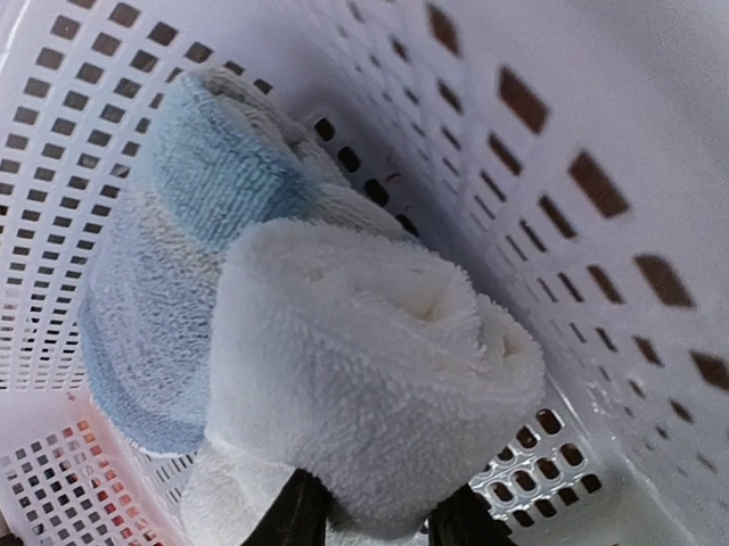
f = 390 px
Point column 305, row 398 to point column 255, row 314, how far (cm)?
~1.8 cm
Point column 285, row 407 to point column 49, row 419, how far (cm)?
~25.9 cm
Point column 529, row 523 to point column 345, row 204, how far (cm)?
~13.7 cm
